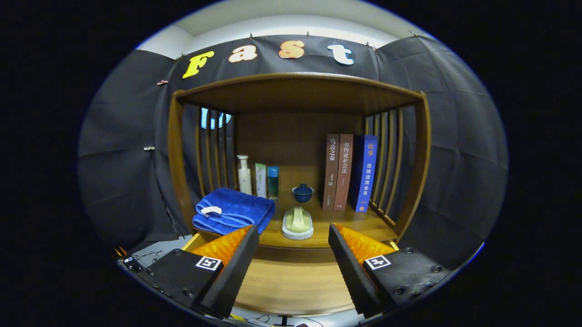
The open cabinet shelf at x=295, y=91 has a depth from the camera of 11 inches.
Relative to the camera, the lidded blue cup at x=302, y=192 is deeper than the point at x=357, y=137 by 3 inches.
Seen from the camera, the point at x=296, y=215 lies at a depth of 13 inches.
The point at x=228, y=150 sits 22 inches from the camera.
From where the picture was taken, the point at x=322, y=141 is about 22 inches away.
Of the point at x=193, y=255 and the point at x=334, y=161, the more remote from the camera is the point at x=334, y=161.
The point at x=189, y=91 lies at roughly 8 inches from the camera.
